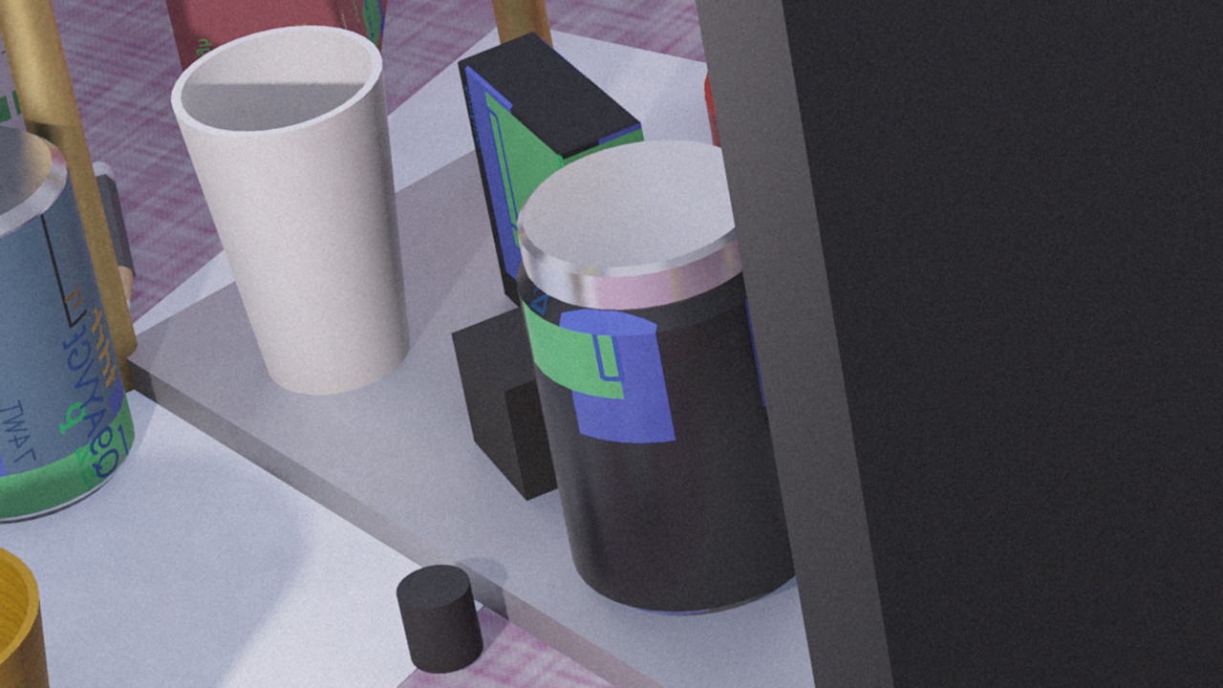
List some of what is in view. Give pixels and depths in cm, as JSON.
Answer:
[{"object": "jar", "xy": [653, 380], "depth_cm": 145.0}, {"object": "cup", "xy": [303, 199], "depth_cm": 158.9}]

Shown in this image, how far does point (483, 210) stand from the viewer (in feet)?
5.637

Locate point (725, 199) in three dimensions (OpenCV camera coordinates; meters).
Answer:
(0.033, -0.042, 1.458)

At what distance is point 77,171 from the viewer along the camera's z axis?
5.369 feet

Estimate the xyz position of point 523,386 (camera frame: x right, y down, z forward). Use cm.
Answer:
(-2.7, 1.3, 154.8)

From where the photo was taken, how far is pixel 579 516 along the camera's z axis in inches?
58.93

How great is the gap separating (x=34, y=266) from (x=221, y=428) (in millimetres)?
95

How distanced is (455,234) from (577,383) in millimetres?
255

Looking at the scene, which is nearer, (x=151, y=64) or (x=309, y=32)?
(x=309, y=32)

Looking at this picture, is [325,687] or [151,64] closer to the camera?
[325,687]

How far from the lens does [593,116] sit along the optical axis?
5.175ft

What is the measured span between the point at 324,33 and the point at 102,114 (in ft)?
0.791

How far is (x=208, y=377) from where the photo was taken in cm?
165.7

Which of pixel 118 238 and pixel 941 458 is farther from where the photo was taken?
pixel 118 238

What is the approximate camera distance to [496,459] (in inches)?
62.31

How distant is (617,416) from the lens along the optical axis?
4.790ft

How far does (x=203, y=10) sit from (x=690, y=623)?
1.207 ft

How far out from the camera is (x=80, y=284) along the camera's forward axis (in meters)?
1.603
